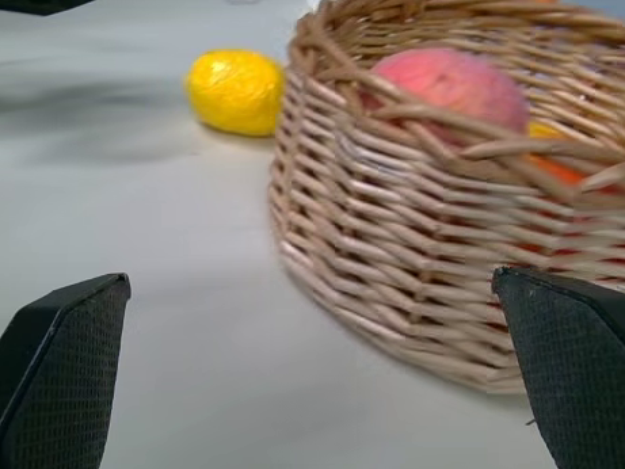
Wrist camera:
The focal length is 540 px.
<question>Which is the more faraway one, the spot at column 320, row 134 or the spot at column 172, row 178?</question>
<answer>The spot at column 172, row 178.</answer>
<question>Depth estimate for the spot at column 601, row 72, please.</question>
<answer>0.297 m.</answer>
<question>Find the distance between the spot at column 321, row 69 and the camera.</question>
<answer>0.204 m.</answer>
